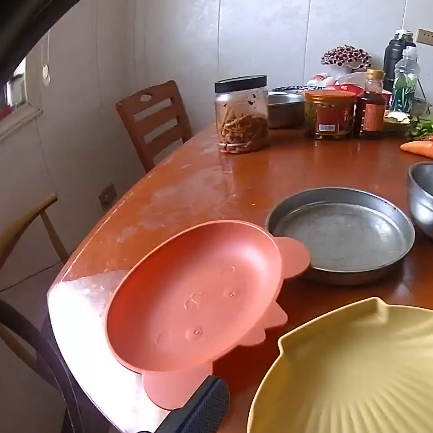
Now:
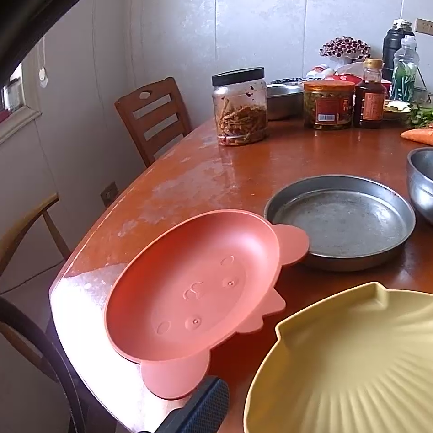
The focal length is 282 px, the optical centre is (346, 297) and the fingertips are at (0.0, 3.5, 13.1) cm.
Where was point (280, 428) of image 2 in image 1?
out of view
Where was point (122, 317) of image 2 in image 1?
[122, 325]
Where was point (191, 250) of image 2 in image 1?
[192, 259]
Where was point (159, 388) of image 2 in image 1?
[160, 398]
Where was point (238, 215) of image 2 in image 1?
[240, 225]
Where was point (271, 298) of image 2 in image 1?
[273, 312]
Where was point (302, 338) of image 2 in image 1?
[304, 351]
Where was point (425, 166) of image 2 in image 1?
[425, 181]
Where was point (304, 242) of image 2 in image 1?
[306, 255]
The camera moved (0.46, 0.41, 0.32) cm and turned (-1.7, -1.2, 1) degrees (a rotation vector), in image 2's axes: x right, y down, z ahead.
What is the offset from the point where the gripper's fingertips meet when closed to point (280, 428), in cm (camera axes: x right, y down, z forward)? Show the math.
Match in image 1: out of view, so can't triangulate
Depth by eye ≈ 13.5 cm
Right of the camera ≈ -3.5 cm
Down from the camera ≈ 7.0 cm
Offset = (right, down, depth) − fingertips = (-3.5, 7.0, 13.5) − (0.0, 3.5, 13.1) = (-3.5, 3.5, 0.4) cm
Between the fingers? no
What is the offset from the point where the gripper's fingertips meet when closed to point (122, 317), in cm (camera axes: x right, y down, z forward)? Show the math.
Match in image 1: (122, 325)
Lens distortion: too large to triangulate
Depth by eye ≈ 16.3 cm
Right of the camera ≈ -17.0 cm
Down from the camera ≈ 1.5 cm
Offset = (right, down, depth) − fingertips = (-17.0, 1.5, 16.3) − (0.0, 3.5, 13.1) = (-17.0, -2.0, 3.2) cm
Between the fingers? no
